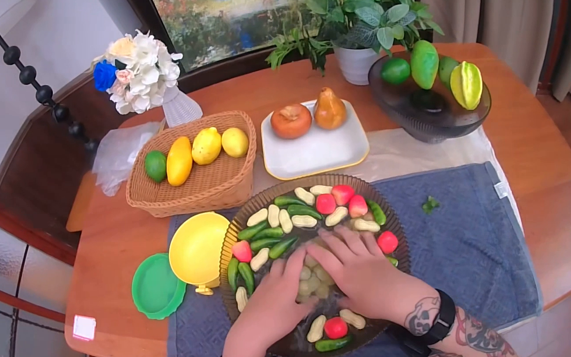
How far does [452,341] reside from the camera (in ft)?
0.691

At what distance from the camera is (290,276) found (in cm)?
34.0

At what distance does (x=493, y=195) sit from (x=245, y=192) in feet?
1.555

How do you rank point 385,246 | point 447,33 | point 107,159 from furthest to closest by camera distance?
point 447,33 > point 107,159 > point 385,246

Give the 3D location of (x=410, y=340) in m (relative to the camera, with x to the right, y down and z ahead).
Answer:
(0.149, 0.177, 0.244)

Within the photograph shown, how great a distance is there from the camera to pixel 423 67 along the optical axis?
0.476 metres

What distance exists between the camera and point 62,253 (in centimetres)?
99.7

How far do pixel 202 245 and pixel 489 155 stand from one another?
601mm

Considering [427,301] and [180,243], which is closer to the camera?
[427,301]

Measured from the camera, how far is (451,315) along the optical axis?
222mm

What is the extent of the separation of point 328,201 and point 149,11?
84.2 centimetres

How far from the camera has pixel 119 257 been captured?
1.650 feet

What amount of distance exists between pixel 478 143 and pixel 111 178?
35.33 inches

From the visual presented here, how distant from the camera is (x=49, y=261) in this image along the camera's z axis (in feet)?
2.968

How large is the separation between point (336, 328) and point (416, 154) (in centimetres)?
37.4

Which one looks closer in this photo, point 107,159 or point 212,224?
point 212,224

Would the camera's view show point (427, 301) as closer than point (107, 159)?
Yes

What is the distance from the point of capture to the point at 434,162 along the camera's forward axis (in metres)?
0.477

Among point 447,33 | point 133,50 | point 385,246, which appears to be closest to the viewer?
point 385,246

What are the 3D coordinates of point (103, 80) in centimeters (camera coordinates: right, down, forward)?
(-35.2, -20.7, 42.3)

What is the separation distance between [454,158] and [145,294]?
671 mm

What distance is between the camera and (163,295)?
433mm

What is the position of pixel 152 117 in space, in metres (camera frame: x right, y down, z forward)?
(-0.396, -0.193, 0.733)
